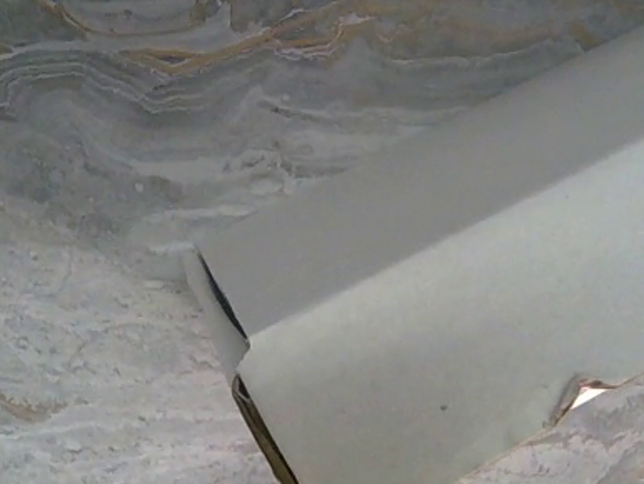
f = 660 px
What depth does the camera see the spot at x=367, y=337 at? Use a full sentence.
The camera sees the spot at x=367, y=337 at a depth of 8.6 centimeters.
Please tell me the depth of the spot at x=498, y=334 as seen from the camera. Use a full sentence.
The spot at x=498, y=334 lies at roughly 9.0 centimeters from the camera.
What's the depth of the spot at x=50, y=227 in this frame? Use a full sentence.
Looking through the camera, the spot at x=50, y=227 is about 19.6 centimeters away.
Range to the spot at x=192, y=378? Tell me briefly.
The depth at the spot at x=192, y=378 is 21.2 centimeters.
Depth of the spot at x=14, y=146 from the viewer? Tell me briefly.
The spot at x=14, y=146 sits 19.1 centimeters from the camera.
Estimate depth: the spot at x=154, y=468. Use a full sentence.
Judging by eye, the spot at x=154, y=468 is 21.2 centimeters from the camera.
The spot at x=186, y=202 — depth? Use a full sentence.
The estimated depth of the spot at x=186, y=202 from the camera is 20.5 centimeters.
